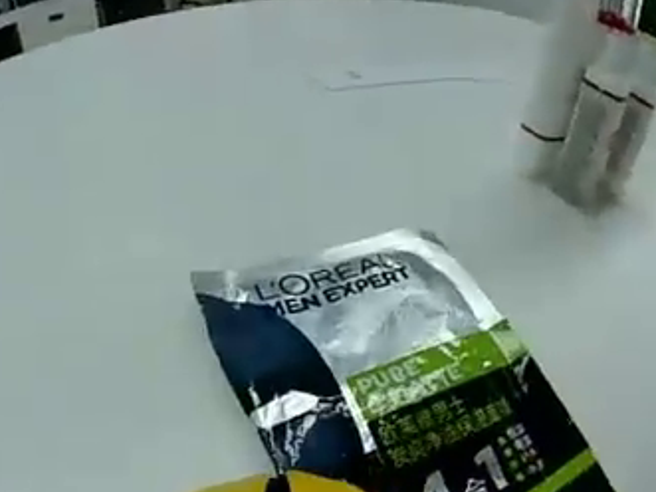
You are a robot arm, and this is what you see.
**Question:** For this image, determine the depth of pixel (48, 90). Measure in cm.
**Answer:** 37.3 cm.

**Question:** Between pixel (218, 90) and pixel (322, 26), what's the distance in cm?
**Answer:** 30.1 cm.

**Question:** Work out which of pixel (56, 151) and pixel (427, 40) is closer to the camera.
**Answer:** Pixel (56, 151).

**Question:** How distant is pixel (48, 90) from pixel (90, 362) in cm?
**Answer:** 39.7 cm.

